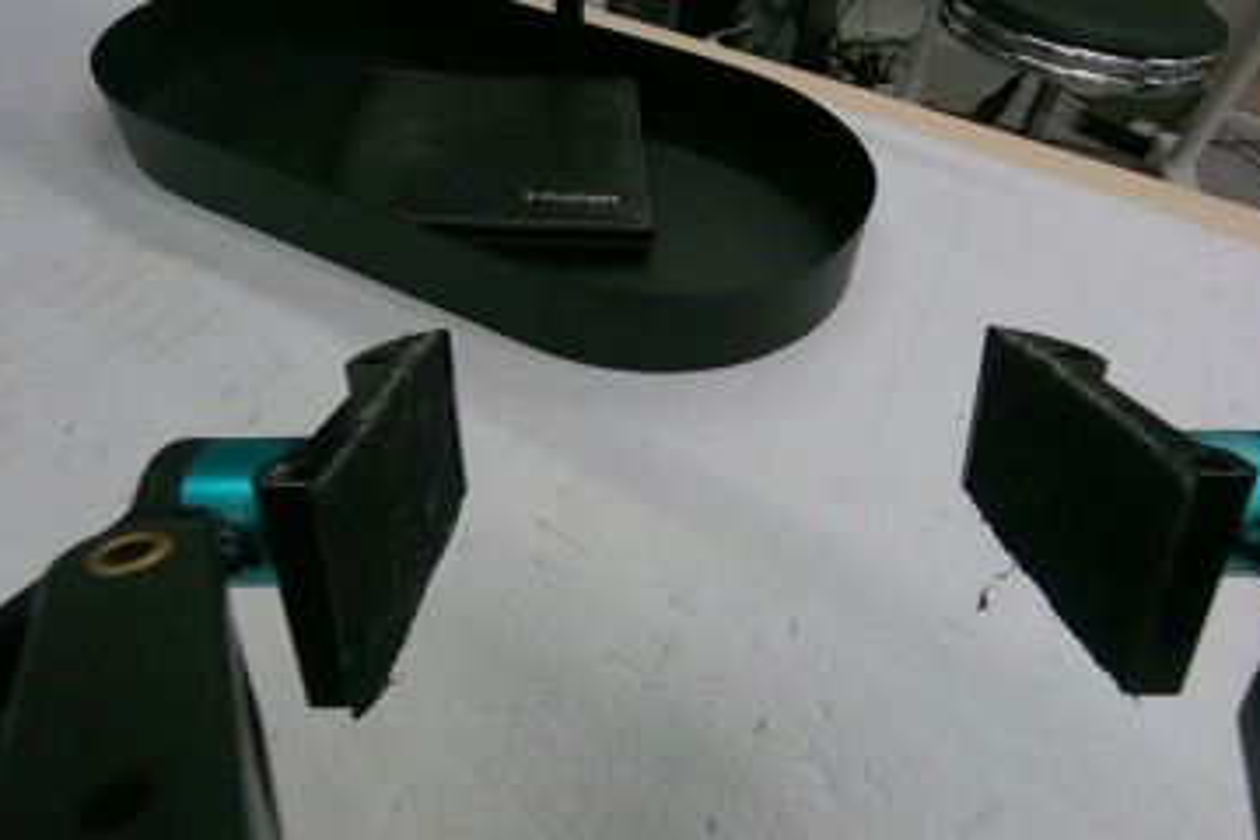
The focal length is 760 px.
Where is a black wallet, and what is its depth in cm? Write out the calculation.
Pixel: (502, 159)
Edges: (331, 152), (646, 163)
Apparent span = sqrt((646 - 331)^2 + (163 - 152)^2) = 315 px
Real span: about 11.1 cm
Depth = focal length * real span / apparent span = 760 * 11.1 / 315 = 26.8 cm
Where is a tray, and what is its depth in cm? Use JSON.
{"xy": [736, 306], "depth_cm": 21.3}
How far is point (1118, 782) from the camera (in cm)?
15.8
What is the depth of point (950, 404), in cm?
23.0
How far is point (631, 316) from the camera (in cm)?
21.2
